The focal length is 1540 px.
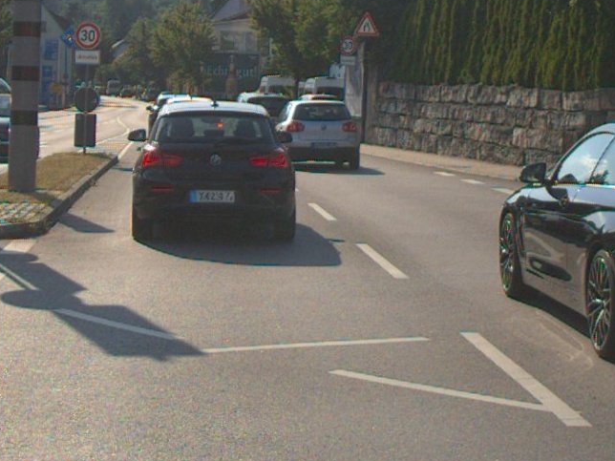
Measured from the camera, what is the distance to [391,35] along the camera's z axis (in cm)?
5256

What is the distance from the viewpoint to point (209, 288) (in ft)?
40.4

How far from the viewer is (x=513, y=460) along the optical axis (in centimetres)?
677

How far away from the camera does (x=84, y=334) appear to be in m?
9.91

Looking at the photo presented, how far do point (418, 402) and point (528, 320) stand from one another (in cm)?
311

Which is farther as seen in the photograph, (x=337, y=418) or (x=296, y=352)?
(x=296, y=352)

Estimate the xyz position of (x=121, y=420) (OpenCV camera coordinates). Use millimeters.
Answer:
(-883, 858, 7371)

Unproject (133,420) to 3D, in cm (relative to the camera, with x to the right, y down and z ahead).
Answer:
(-82, 85, 733)

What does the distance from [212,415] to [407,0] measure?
150 feet

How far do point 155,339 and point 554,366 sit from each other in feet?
8.06

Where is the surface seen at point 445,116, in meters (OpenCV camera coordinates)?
(3.88, -3.06, 43.75)

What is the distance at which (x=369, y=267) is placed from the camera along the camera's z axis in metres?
14.0

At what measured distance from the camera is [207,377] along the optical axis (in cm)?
856

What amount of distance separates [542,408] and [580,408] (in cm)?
18

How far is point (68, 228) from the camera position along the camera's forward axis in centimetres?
1738

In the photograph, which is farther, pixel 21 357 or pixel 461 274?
pixel 461 274

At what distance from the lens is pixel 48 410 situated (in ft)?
24.9

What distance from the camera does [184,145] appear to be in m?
15.6

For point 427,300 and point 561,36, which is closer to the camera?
point 427,300

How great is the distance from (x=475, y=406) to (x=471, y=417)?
0.27m

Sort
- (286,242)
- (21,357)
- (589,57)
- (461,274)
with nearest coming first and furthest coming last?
(21,357)
(461,274)
(286,242)
(589,57)

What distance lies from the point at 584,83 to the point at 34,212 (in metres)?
19.9

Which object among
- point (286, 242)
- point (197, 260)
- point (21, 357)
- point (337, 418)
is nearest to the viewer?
point (337, 418)
